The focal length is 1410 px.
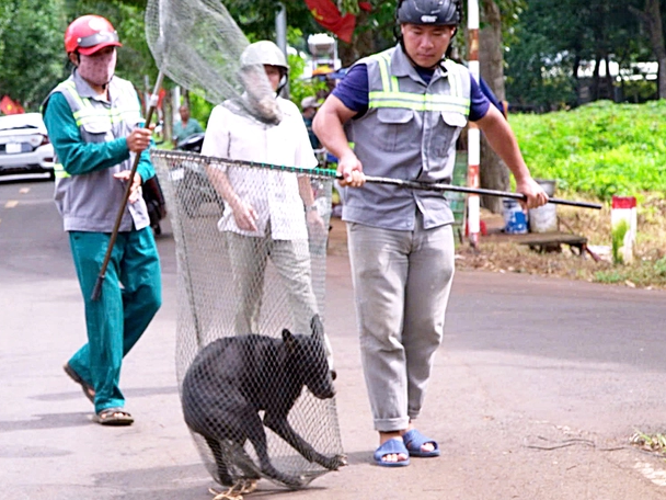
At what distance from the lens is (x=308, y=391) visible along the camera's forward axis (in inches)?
202

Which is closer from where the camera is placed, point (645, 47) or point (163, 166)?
point (163, 166)

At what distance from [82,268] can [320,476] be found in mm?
1734

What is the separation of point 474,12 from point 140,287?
768cm

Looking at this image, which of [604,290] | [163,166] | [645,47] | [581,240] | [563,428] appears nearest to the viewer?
[163,166]

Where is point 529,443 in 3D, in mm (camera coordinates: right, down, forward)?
(824, 811, 5925)

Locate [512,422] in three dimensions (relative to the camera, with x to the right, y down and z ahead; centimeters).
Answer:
(80, 78, 635)

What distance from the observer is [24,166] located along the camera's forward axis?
1205 inches

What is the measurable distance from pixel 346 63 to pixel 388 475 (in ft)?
46.4

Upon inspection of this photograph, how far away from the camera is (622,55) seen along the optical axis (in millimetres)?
70884

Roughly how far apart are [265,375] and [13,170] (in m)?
26.5

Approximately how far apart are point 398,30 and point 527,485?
195cm

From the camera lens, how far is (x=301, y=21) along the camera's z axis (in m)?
18.3

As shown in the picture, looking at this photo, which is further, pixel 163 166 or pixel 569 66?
pixel 569 66

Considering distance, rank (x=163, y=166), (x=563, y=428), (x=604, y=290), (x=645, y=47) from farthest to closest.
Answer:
(x=645, y=47) > (x=604, y=290) > (x=563, y=428) > (x=163, y=166)

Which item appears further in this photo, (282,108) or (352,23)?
(352,23)

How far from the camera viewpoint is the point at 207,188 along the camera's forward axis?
16.7 ft

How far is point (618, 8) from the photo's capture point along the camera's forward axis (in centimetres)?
6724

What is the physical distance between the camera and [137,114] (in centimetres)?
655

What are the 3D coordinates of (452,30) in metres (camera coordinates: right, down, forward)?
(0.45, -0.83, 5.35)

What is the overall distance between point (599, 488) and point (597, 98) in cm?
6906

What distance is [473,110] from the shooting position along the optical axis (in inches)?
219

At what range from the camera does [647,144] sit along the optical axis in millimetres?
24707
